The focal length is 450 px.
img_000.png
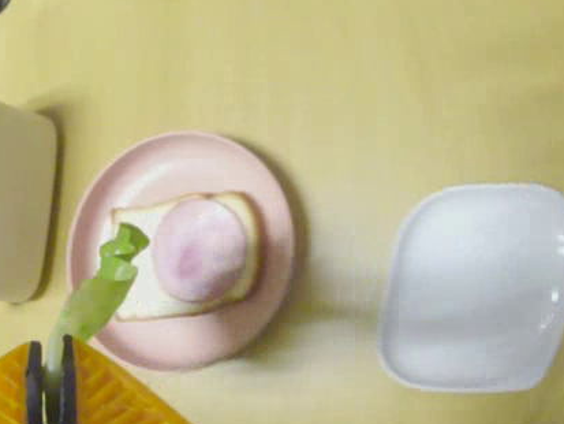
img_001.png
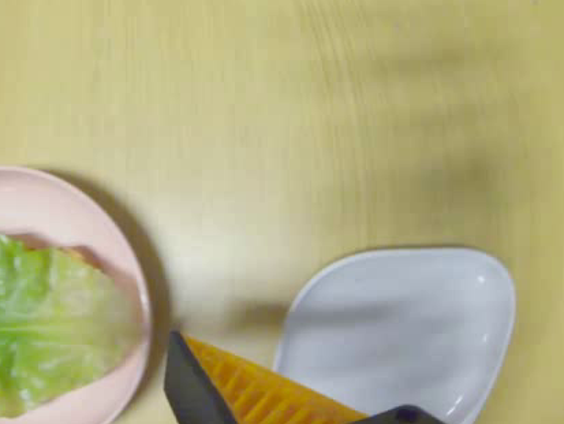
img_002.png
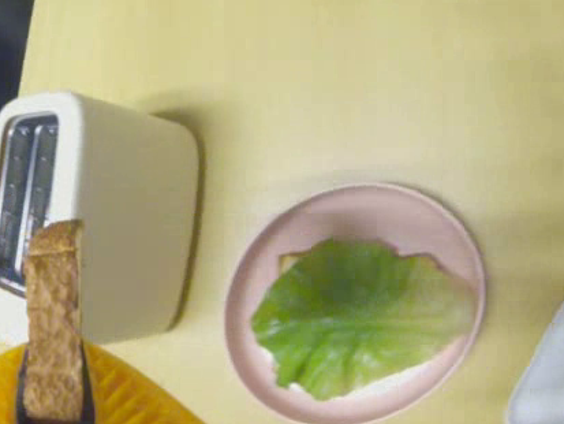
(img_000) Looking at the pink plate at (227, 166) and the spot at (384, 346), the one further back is the pink plate at (227, 166).
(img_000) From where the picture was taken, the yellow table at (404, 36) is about 332 mm away.
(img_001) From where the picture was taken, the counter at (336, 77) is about 271 mm away.
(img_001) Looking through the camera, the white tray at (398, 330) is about 251 mm away.
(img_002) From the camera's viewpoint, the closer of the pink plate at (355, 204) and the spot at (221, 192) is the pink plate at (355, 204).
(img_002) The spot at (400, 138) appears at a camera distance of 355 mm.
